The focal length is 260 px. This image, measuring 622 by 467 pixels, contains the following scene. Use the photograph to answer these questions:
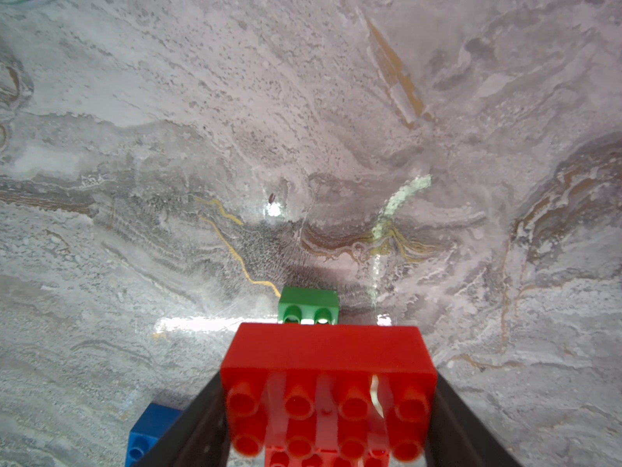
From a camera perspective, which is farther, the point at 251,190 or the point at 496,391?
the point at 496,391

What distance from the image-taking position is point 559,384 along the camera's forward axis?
0.542 feet

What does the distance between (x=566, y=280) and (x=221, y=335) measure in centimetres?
21.1

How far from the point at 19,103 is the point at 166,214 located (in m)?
0.085

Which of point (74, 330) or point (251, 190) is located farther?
point (74, 330)

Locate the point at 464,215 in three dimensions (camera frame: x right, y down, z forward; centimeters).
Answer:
(8.6, -1.0, 14.3)

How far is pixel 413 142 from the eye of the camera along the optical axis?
0.443ft

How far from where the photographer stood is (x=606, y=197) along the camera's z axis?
0.137m

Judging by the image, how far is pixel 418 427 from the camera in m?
0.064

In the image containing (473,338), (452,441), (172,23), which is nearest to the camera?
(452,441)

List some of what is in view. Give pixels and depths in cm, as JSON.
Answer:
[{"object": "small green brick", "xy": [309, 308], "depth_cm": 13.8}, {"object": "red block", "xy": [328, 351], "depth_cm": 8.2}]

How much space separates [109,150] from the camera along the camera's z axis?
0.467 ft

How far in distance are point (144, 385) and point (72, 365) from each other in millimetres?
45

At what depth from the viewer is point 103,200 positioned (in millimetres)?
149

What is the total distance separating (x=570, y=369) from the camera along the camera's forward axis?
0.533 feet

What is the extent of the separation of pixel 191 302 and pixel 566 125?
22.7 cm

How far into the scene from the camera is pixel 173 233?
0.497 feet

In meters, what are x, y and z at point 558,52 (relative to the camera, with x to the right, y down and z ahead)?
(0.123, -0.084, 0.122)
